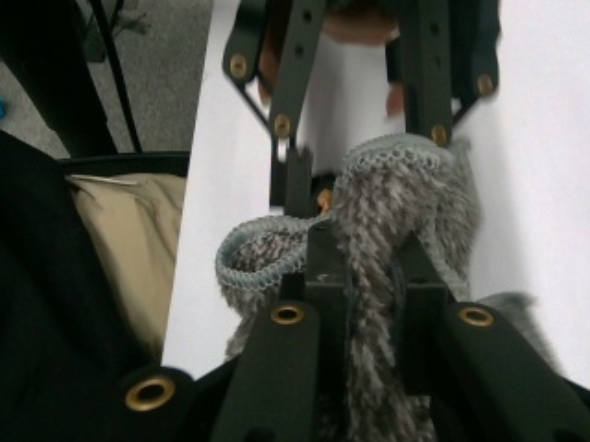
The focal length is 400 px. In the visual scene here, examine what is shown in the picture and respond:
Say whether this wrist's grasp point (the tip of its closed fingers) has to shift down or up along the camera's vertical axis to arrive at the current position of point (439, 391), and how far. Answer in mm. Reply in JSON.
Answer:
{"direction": "down", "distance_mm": 23}

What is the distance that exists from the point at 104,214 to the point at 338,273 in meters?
0.269

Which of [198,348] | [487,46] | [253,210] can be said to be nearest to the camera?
[487,46]

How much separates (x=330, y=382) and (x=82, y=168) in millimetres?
425

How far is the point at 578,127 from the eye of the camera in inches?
8.29

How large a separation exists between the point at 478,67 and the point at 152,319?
251 mm

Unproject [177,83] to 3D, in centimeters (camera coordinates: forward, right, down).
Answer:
(110.4, -31.6, -37.3)

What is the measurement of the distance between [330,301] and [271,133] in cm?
7.3

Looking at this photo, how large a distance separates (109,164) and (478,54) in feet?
1.309

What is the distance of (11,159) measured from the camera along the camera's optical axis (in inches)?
11.46

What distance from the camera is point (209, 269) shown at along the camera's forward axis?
0.625 feet

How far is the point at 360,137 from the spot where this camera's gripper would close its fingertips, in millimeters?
117

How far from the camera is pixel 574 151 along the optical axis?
0.205 meters

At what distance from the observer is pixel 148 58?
3.754ft

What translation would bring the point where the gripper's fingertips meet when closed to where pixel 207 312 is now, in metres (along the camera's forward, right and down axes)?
(0.071, -0.054, 0.035)

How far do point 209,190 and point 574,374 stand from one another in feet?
0.613

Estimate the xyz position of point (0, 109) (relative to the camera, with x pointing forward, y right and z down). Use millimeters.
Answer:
(1084, -768, -292)

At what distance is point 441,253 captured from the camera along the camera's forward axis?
94 millimetres

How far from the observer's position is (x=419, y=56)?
0.427 ft

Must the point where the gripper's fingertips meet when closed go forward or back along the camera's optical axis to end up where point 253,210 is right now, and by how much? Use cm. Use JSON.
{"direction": "forward", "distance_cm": 8.9}

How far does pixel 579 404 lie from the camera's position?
0.158ft

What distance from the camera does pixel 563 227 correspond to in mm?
190

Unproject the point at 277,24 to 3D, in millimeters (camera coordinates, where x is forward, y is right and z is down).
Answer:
(130, -6, -64)

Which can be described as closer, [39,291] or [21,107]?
[39,291]

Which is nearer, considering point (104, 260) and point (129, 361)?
point (129, 361)

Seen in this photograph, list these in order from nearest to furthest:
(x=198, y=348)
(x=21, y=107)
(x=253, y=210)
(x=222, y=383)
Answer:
1. (x=222, y=383)
2. (x=198, y=348)
3. (x=253, y=210)
4. (x=21, y=107)

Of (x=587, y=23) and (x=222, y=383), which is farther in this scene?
(x=587, y=23)
